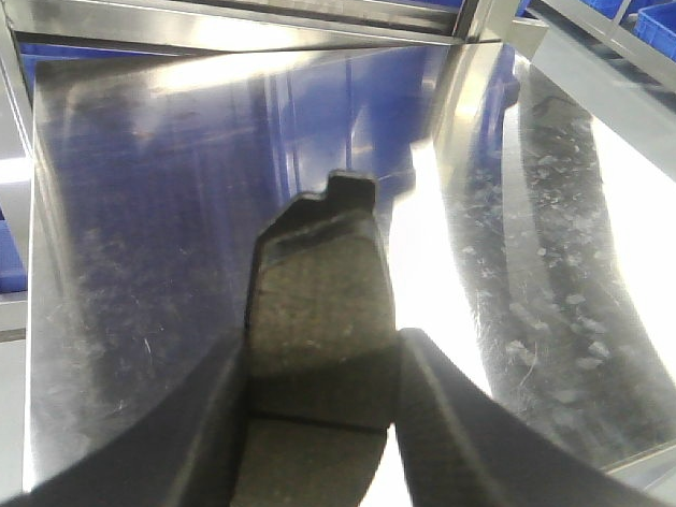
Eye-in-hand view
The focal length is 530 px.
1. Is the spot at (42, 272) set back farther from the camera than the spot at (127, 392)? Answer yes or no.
yes
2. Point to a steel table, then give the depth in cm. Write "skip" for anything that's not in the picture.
(134, 211), 42.1 cm
